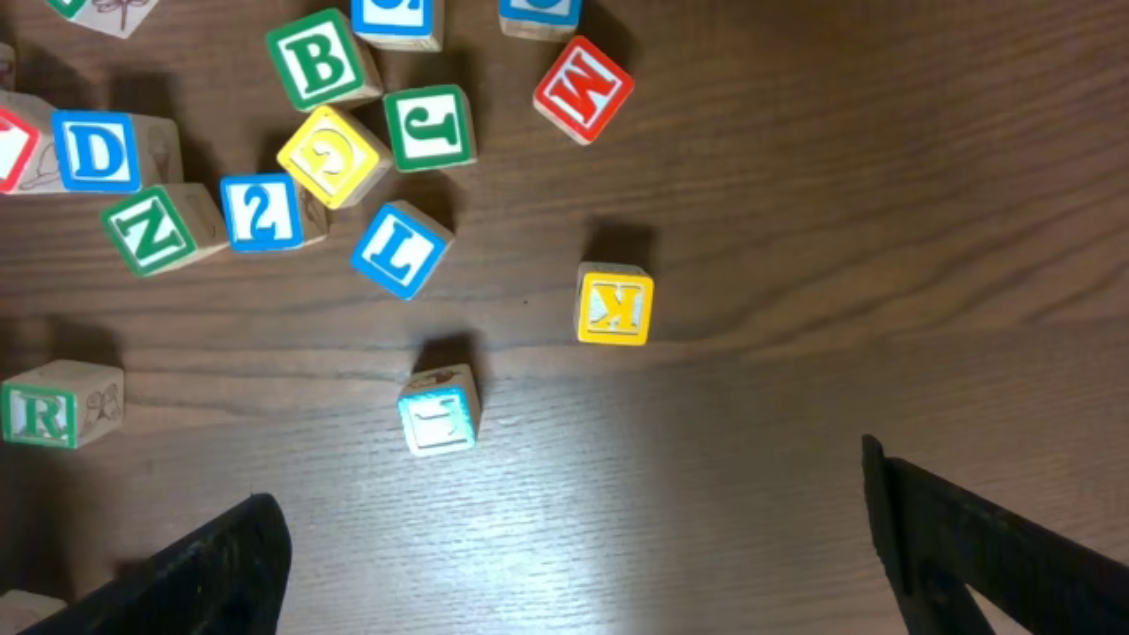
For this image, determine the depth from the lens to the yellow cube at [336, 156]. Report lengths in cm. 22.5cm
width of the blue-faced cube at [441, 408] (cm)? 3.5cm
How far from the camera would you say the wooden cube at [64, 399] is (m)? 0.244m
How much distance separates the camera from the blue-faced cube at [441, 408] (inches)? 9.9in
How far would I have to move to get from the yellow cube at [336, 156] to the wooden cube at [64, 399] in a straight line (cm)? 16.1cm
